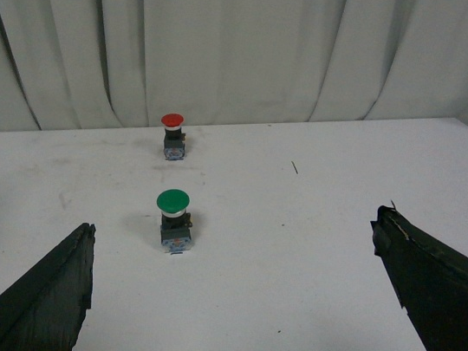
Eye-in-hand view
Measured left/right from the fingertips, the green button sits 3 cm to the left.
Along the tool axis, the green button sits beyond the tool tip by 23 cm.
